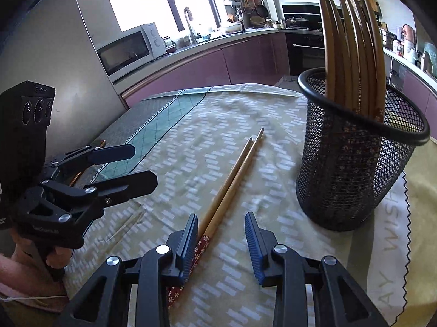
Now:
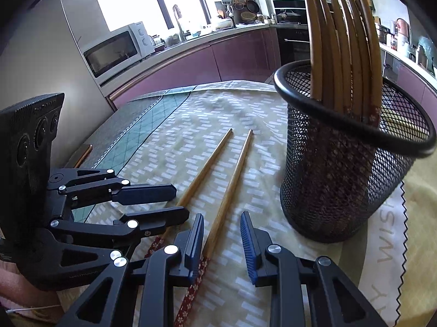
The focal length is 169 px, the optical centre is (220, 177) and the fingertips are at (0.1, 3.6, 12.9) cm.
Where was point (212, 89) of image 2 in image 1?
[228, 91]
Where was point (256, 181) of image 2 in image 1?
[273, 175]
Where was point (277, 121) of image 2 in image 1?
[290, 123]
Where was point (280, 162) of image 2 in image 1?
[295, 158]
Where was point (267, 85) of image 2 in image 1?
[280, 89]
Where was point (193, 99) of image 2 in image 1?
[209, 100]
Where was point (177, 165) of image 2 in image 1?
[197, 160]
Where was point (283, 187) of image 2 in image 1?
[299, 180]
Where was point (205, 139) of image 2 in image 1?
[224, 137]
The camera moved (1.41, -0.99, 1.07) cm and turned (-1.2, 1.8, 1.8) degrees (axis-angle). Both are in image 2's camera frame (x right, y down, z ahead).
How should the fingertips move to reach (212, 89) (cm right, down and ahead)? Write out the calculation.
Match in image 1: (228, 91)
Lens distortion: too large to triangulate
Depth by eye ≈ 27.9 cm
Right of the camera ≈ -1.4 cm
Down from the camera ≈ -16.1 cm
Offset = (right, down, depth) - fingertips = (-1.4, -16.1, 27.9) - (0.1, 3.6, 12.9) = (-1.5, -19.7, 15.0) cm
Is that point where the fingertips would close? no
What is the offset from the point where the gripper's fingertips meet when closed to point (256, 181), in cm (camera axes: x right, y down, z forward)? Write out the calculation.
Match in image 1: (273, 175)
Lens distortion: too large to triangulate
Depth by eye ≈ 14.7 cm
Right of the camera = (x - centre x) · depth / focal length = (256 - 220) · 14.7 / 169 = 3.1 cm
Down from the camera = (y - centre y) · depth / focal length = (181 - 177) · 14.7 / 169 = 0.3 cm
Offset = (right, down, depth) - fingertips = (3.1, 0.3, 14.7) - (0.1, 3.6, 12.9) = (3.0, -3.3, 1.8) cm
Is that point where the fingertips would close? no
